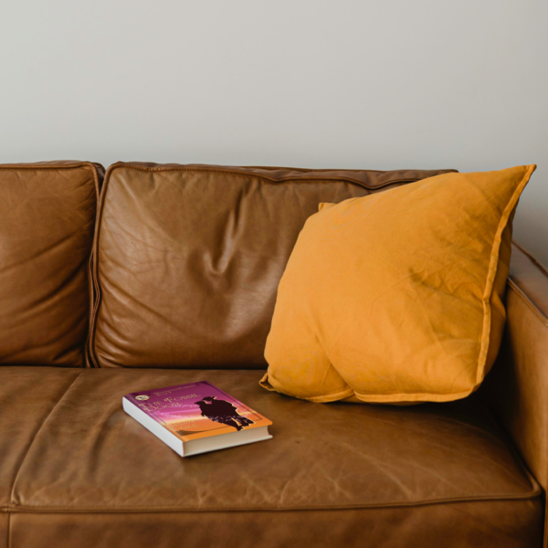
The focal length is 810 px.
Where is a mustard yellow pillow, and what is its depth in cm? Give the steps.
Location: (398, 291)
Endpoints: (278, 390), (532, 171)
Size in pixels = sqrt((532 - 278)^2 + (390 - 171)^2) = 335 px
Real size: about 55.5 cm
Distance from the camera = focal length * real size / size in pixels = 810 * 55.5 / 335 = 134.2 cm
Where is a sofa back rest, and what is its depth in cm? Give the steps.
Location: (202, 256)
Endpoints: (92, 330), (446, 171)
Size in pixels = sqrt((446 - 92)^2 + (330 - 171)^2) = 388 px
Real size: about 78.8 cm
Distance from the camera = focal length * real size / size in pixels = 810 * 78.8 / 388 = 164.5 cm
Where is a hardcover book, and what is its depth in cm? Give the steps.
Location: (196, 417)
Endpoints: (123, 405), (268, 430)
Size in pixels = sqrt((268 - 123)^2 + (430 - 405)^2) = 147 px
Real size: about 23.1 cm
Distance from the camera = focal length * real size / size in pixels = 810 * 23.1 / 147 = 127.3 cm
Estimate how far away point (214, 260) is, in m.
1.65
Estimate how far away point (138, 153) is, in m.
1.97
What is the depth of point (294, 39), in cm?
193.4
